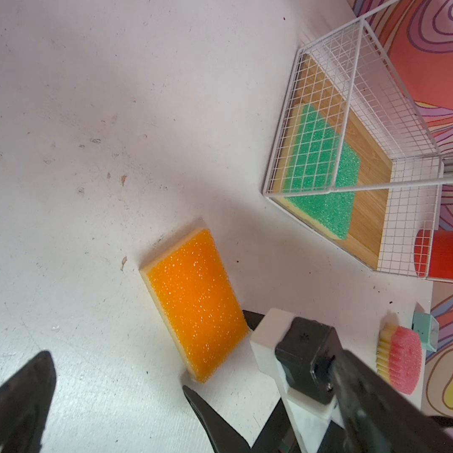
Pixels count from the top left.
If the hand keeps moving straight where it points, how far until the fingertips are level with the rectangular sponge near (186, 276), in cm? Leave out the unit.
13.5
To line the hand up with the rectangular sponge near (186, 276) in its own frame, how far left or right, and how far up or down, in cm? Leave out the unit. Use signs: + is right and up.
[-0.5, -7.5]
